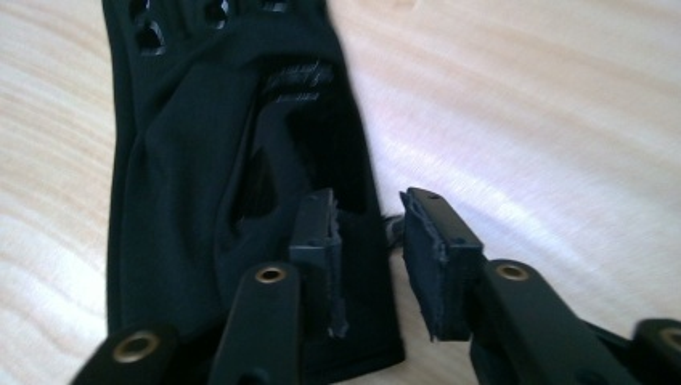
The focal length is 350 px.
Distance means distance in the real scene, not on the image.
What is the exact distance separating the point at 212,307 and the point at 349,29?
0.420ft

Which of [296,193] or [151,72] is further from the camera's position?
[151,72]

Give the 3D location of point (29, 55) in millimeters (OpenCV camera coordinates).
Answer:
(-153, -68, 171)

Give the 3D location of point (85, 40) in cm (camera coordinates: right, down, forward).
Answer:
(-12.5, -7.5, 17.0)

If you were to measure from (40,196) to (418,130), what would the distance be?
0.525ft

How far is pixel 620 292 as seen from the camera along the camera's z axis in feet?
0.38

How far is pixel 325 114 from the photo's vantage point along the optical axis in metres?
0.13

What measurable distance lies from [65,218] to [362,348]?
132 mm

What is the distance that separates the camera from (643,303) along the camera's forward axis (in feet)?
0.37

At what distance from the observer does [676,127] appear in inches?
5.11

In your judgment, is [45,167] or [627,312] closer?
[627,312]

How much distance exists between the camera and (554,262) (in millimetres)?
119

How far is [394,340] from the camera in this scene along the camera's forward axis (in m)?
0.10

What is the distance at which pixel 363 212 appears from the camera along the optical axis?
0.11 meters

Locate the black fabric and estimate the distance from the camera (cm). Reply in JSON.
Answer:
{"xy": [199, 183], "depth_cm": 12.1}

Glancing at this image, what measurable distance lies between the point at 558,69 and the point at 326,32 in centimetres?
9.7

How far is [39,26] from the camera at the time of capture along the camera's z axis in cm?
17.6
